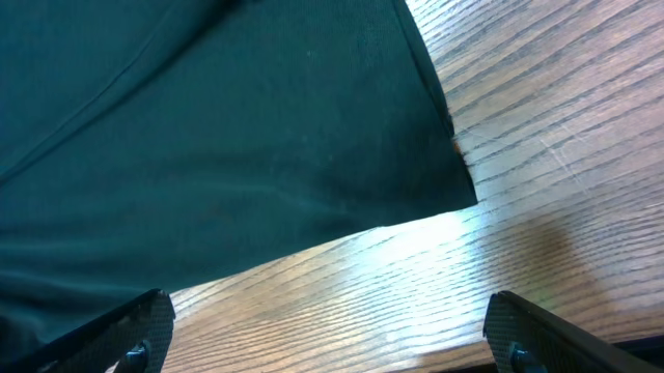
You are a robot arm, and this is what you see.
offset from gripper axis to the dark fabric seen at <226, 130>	2.5 in to the left / 0.6 in up
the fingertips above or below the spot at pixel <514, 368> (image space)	above
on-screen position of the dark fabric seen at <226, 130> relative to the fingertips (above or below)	above
